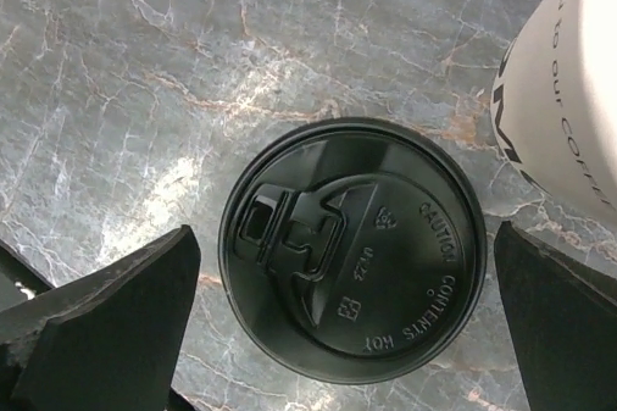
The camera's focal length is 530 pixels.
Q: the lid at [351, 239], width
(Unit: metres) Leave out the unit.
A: 0.084
